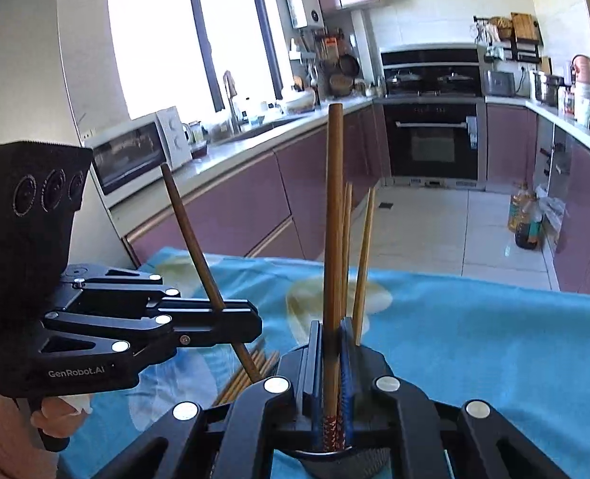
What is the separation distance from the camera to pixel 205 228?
3.019ft

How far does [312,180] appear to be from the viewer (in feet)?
4.848

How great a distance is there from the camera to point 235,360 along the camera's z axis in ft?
1.020

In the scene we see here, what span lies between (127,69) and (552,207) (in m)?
2.299

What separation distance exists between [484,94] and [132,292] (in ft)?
8.218

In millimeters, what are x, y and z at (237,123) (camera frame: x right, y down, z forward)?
(-347, -677, 1601)

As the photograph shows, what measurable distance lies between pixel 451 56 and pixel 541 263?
183.4 centimetres

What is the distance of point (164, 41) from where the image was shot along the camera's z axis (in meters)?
1.277

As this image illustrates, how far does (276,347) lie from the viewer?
1.033 feet

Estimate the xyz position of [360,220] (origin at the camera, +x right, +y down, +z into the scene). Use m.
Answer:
(0.461, -0.136, 2.019)

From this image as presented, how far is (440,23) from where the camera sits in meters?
1.818

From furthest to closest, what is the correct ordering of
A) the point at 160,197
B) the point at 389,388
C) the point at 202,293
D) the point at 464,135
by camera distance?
the point at 464,135 > the point at 160,197 > the point at 202,293 > the point at 389,388

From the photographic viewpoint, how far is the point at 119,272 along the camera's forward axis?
16.3cm

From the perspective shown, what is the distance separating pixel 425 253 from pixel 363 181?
32.88 inches

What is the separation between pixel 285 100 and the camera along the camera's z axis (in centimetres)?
200.9

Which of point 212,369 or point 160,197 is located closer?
point 212,369

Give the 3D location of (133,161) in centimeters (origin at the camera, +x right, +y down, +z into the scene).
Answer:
(-55.2, -26.7, 86.2)

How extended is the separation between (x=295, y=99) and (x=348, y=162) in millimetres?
627

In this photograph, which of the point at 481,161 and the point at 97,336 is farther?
the point at 481,161

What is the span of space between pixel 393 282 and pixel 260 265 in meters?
0.199

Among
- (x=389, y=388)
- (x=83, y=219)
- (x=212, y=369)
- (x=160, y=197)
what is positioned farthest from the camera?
(x=160, y=197)

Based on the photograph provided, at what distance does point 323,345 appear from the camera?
0.108 meters

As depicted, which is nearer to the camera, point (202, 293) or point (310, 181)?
point (202, 293)
